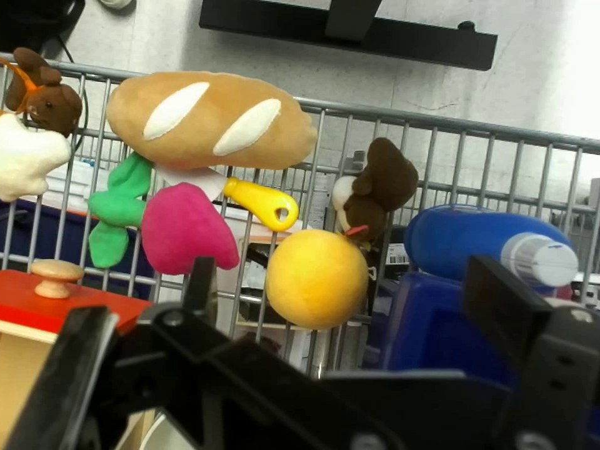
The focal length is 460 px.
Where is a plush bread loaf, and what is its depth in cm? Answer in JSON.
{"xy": [211, 119], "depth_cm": 28.2}
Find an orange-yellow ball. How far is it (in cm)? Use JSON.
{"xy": [317, 279], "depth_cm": 28.2}
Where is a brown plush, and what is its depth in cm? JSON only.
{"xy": [383, 182], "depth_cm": 29.2}
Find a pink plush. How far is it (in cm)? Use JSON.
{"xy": [183, 227], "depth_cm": 30.0}
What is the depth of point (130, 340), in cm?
11.7
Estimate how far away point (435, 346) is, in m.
0.200
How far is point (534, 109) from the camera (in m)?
1.033
